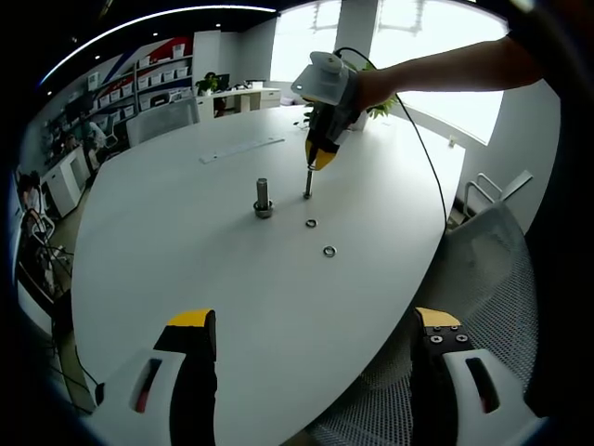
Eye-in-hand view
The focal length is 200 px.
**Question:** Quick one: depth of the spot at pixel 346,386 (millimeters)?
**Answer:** Approximately 157 millimeters.

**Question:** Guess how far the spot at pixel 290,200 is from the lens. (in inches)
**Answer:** It's roughly 15.0 inches from the lens.

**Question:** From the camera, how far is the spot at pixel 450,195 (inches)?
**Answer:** Around 19.7 inches.

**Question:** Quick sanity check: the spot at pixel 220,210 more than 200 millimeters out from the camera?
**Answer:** yes

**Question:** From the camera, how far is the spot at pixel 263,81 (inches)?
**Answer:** Somewhere near 130.9 inches.

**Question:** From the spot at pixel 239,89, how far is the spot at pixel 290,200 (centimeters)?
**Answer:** Approximately 373.7 centimeters.

